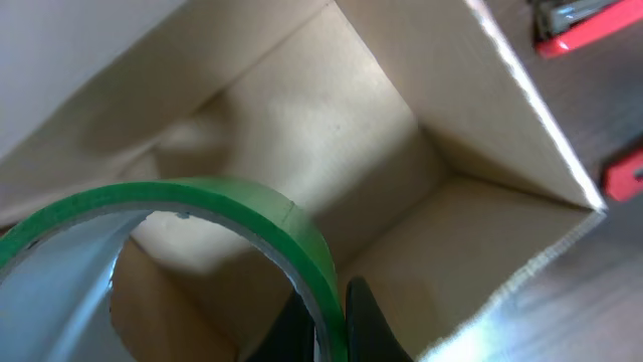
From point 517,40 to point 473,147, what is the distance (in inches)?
3.63

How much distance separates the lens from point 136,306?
0.529ft

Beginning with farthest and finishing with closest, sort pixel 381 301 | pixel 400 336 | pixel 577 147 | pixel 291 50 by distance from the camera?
1. pixel 577 147
2. pixel 291 50
3. pixel 381 301
4. pixel 400 336

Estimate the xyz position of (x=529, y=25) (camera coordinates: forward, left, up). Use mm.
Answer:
(199, -127, 96)

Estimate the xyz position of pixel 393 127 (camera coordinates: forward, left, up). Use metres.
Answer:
(0.200, -0.043, 0.033)

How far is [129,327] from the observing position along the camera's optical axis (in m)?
0.15

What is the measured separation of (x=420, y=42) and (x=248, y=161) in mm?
112

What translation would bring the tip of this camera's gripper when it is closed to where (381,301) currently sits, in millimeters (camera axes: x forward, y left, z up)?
(62, -29, -24)

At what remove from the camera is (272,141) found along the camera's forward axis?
0.633 ft

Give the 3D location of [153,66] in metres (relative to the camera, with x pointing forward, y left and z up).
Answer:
(0.107, 0.056, 0.038)

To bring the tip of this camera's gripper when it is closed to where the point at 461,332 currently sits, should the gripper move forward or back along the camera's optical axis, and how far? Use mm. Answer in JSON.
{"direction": "forward", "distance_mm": 21}

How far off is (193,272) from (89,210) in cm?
14.3

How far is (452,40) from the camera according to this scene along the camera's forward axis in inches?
4.60

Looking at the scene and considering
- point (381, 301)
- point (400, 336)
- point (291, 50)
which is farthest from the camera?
point (291, 50)

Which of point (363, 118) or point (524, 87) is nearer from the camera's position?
point (524, 87)

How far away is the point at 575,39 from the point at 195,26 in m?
0.20

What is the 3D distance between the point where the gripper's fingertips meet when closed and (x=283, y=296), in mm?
123

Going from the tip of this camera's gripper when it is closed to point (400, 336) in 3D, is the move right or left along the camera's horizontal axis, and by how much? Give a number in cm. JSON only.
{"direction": "right", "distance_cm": 3.2}

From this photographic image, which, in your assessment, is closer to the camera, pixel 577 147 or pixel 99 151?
pixel 99 151

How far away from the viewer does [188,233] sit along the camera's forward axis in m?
0.20

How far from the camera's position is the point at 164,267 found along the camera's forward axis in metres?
0.20

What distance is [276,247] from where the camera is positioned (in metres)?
0.07

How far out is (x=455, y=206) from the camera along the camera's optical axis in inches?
6.93

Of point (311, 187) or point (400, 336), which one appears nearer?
point (400, 336)

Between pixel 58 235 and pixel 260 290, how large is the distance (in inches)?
5.74

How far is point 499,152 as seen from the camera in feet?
0.46

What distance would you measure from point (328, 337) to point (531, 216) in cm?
10.4
